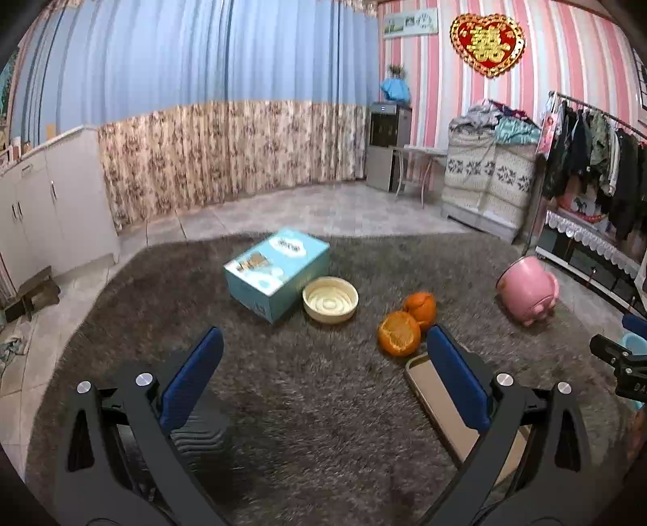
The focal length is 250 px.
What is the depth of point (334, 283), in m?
0.291
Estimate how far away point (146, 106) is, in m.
1.331
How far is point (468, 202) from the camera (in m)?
1.796
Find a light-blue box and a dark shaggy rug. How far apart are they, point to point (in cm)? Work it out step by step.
Light-blue box: pixel (268, 278), depth ≈ 24.8 cm
Dark shaggy rug: pixel (335, 441), depth ≈ 15.0 cm
Difference in the image plane ≈ 13.3 cm
Depth difference = 24.8 - 15.0 = 9.8 cm
Distance = √(difference in the image plane² + depth difference²) = √(13.3² + 9.8²) = 16.5 cm
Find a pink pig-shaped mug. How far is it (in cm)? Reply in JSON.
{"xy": [529, 291], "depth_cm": 22.7}
